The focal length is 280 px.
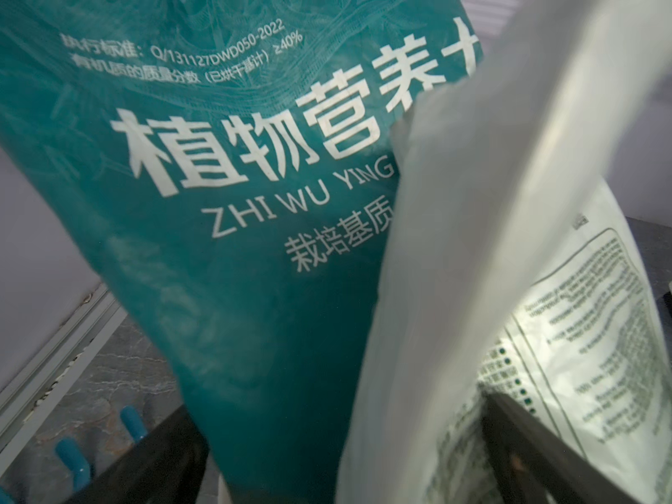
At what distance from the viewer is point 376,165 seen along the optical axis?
0.11 metres

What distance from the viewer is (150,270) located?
0.07 meters

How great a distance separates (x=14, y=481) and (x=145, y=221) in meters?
0.21

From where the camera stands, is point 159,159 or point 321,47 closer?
point 159,159

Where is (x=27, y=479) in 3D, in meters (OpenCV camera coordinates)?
(-0.182, 0.125, 0.174)

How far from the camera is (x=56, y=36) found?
81mm

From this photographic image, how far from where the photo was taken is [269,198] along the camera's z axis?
3.68 inches

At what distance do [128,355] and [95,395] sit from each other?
2.9 cm

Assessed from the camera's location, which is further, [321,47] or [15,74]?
[321,47]

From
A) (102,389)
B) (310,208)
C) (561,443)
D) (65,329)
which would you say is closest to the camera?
(561,443)

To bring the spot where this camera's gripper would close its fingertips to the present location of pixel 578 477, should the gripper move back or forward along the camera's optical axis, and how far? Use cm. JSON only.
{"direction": "back", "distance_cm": 3.8}

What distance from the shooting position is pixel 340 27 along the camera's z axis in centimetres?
11.3

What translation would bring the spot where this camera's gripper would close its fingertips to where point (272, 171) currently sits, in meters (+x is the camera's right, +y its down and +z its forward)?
(-0.025, -0.076, 0.003)

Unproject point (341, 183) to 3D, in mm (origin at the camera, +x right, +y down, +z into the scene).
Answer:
(2, -24, 106)

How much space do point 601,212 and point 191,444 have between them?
0.16 m

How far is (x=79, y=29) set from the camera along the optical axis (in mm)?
85

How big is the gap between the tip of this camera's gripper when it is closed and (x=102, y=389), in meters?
0.21

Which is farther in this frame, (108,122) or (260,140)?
(260,140)

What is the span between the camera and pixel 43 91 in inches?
2.94

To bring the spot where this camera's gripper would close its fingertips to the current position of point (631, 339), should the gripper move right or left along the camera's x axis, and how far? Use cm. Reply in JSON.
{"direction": "right", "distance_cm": 10.5}

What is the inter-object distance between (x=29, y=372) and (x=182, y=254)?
288 mm

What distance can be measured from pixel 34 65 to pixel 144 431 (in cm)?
19.9

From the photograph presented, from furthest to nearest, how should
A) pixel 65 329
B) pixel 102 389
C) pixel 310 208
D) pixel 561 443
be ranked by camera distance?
pixel 65 329 > pixel 102 389 > pixel 310 208 > pixel 561 443

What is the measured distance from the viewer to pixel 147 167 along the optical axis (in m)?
0.08

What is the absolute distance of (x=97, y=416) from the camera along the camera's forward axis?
197mm

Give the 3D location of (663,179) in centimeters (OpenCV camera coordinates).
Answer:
(49.3, -10.2, 40.8)

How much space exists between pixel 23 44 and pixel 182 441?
0.11 metres
